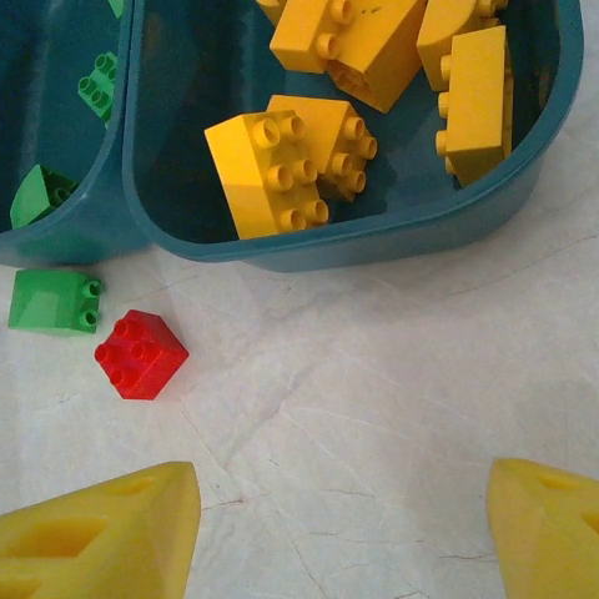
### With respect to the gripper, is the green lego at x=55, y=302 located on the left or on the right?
Left.

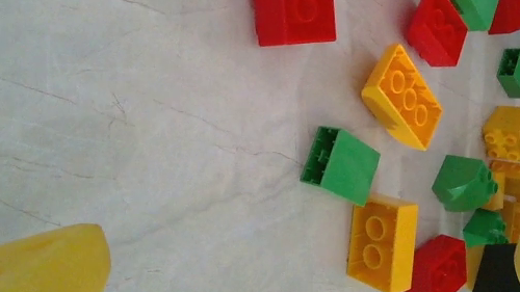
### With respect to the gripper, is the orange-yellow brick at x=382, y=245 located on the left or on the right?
Right.

